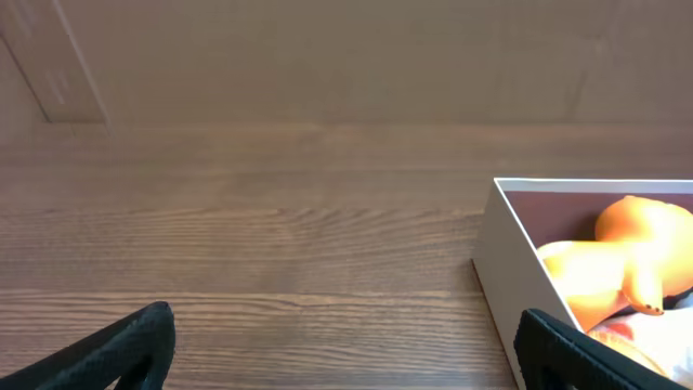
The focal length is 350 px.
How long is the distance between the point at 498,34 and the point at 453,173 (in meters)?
0.239

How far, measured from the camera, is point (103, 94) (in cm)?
58.7

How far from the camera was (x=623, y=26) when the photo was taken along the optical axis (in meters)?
0.521

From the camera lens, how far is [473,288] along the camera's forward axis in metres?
0.311

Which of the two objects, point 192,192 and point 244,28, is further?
point 244,28

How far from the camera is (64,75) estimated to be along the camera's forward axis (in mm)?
568

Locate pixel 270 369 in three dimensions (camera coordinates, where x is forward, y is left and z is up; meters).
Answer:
(0.251, 0.057, -0.124)

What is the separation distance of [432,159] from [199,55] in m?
0.393

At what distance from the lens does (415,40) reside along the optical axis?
53.3cm

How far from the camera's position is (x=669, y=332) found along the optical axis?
225 millimetres

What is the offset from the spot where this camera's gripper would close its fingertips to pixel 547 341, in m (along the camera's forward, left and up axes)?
(-0.013, -0.047, 0.000)

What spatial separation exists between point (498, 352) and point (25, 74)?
2.552 feet

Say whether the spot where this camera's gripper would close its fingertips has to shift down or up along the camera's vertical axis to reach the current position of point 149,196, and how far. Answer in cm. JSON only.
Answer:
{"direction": "up", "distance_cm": 3.4}

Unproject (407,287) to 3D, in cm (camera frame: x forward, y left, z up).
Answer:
(31.2, -5.1, -8.1)

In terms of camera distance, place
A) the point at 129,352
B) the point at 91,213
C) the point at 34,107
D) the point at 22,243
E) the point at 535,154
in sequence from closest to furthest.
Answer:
the point at 129,352
the point at 22,243
the point at 91,213
the point at 535,154
the point at 34,107

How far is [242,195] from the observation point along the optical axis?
0.430m

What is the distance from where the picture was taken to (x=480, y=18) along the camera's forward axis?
51.5 cm

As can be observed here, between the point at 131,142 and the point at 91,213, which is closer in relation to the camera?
the point at 91,213

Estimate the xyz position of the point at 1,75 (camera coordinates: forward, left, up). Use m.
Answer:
(0.562, 0.560, 0.195)

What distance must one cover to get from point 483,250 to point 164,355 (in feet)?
0.871

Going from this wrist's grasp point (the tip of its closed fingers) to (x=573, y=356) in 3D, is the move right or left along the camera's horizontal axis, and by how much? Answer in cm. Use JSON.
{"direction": "right", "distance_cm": 4.8}

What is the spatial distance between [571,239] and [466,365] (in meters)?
0.159

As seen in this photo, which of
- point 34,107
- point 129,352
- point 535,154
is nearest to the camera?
point 129,352

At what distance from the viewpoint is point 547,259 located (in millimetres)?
239

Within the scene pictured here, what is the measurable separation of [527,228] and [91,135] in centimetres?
64.9

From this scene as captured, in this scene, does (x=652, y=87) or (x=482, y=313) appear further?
(x=652, y=87)

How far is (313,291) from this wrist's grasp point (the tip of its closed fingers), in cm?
22.0
